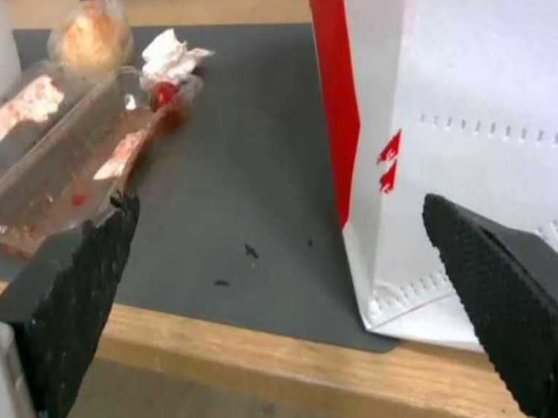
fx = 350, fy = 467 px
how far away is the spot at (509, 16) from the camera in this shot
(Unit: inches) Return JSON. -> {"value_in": 4.8}
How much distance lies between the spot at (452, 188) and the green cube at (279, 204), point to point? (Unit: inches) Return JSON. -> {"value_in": null}
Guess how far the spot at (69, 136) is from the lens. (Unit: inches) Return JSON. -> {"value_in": 12.2}
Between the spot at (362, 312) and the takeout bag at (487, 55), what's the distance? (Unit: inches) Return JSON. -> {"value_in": 4.4}
